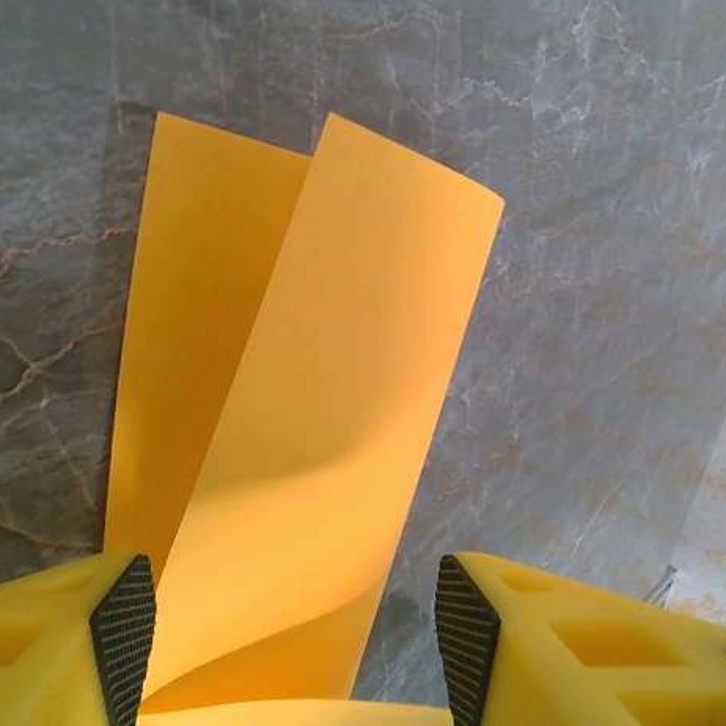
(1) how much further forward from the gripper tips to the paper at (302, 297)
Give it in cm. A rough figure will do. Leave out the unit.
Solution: 4
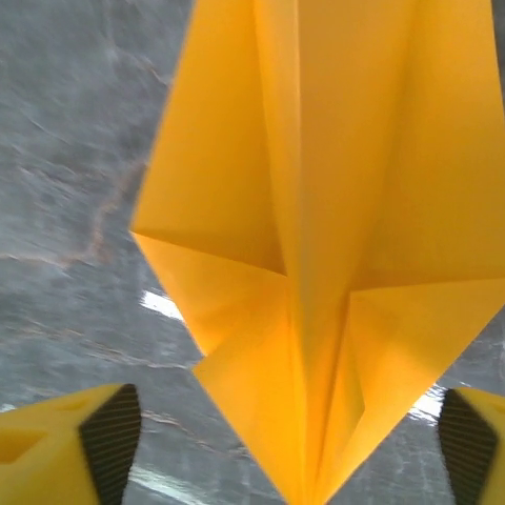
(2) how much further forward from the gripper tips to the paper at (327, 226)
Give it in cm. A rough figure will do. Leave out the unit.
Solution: 4
